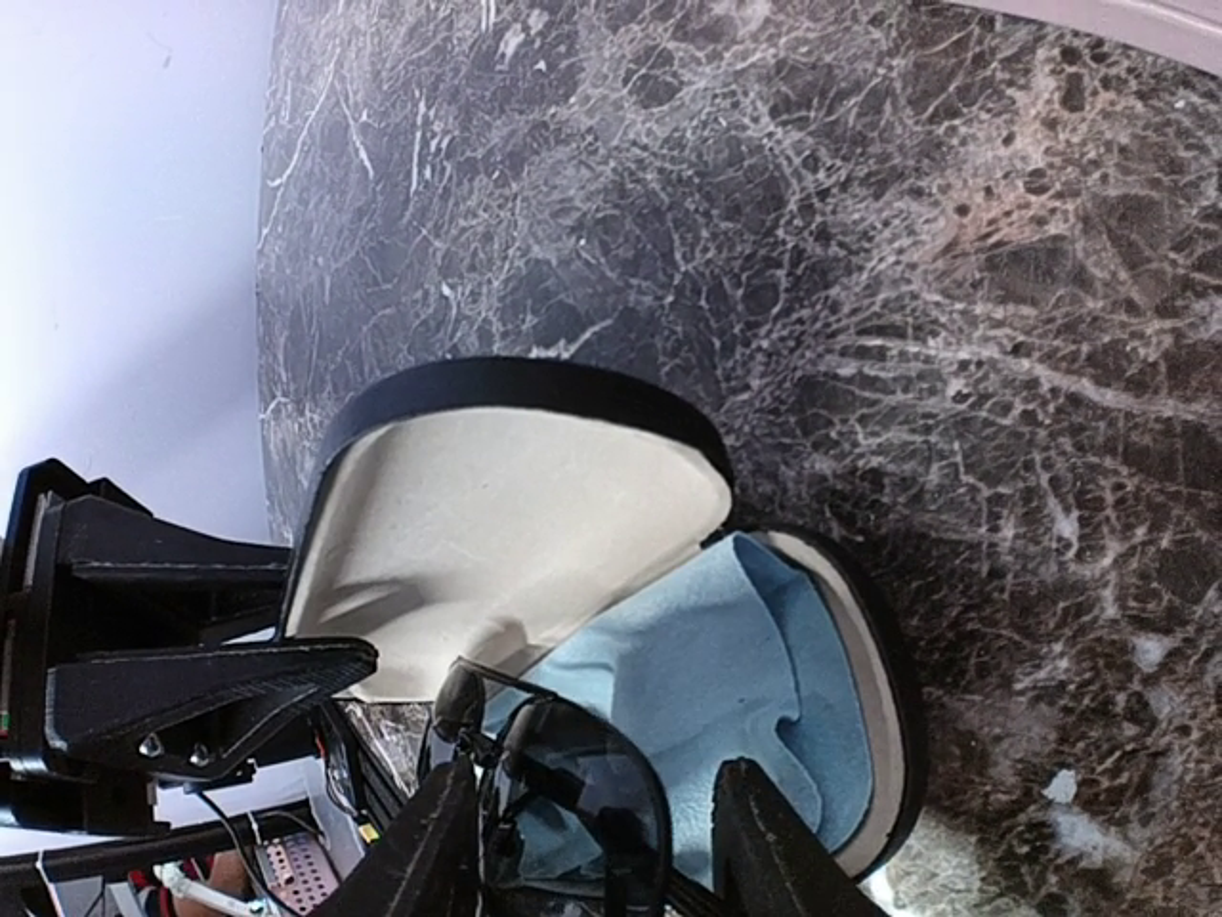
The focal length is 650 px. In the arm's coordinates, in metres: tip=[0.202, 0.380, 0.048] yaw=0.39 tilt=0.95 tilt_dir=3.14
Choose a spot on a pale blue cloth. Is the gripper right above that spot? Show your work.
Pale blue cloth: pixel (715, 667)
Where the gripper would land: (595, 792)
Error right in the image ≈ 0.004 m
Error up in the image ≈ 0.017 m
Image right, in the arm's axes = (cos(yaw), sin(yaw)) = (cos(0.39), sin(0.39)) = (0.925, 0.380)
Image up, in the arm's axes = (-sin(yaw), cos(yaw)) = (-0.380, 0.925)
Move = error right × image right + error up × image up = 0.004 × (0.925, 0.380) + 0.017 × (-0.380, 0.925) = (-0.003, 0.017) m
Goal = tip + move = (0.202, 0.380) + (-0.003, 0.017) = (0.199, 0.397) m
Distance to move = √((-0.003)² + 0.017²) = 0.017 m
Lined up (within 0.02 m)? 0.017 < 0.02, so yes
